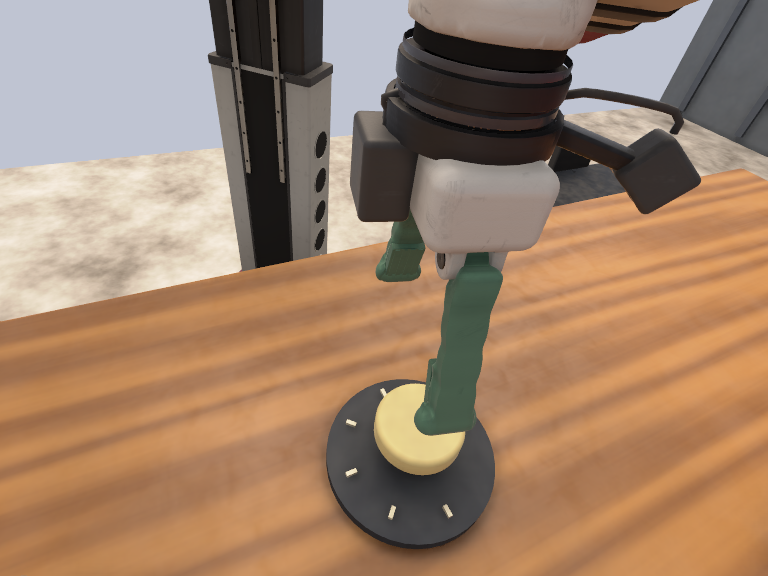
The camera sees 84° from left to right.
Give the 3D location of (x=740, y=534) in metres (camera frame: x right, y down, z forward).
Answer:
(0.275, 0.190, 0.331)

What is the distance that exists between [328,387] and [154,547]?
166mm

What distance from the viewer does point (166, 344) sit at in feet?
1.313

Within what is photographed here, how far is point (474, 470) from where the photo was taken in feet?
1.083

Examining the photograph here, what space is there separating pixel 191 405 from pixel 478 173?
1.046ft

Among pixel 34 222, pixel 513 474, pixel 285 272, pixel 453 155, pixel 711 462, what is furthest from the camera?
pixel 34 222

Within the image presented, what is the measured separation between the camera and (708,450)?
1.253 feet

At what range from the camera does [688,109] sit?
3536mm

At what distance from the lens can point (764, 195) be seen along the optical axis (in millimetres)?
781

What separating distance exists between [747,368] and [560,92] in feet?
1.582

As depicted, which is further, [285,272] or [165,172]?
[165,172]

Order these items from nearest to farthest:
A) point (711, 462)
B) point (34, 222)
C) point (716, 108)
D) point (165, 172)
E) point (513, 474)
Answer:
point (513, 474) → point (711, 462) → point (34, 222) → point (165, 172) → point (716, 108)

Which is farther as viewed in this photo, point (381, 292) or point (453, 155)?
point (381, 292)

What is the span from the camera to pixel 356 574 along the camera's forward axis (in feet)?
0.932

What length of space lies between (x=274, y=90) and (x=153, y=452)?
2.179 ft

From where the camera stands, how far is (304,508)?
1.017 ft

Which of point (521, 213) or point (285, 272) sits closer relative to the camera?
point (521, 213)

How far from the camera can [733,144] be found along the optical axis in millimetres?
3261

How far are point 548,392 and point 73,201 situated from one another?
2.126 m

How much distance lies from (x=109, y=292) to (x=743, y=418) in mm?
1696

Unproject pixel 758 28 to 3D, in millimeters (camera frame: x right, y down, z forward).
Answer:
(2639, -1828, 3024)

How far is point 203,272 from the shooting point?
5.310 ft

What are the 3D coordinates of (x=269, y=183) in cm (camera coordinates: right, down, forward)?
(-24.5, -22.4, 91.9)
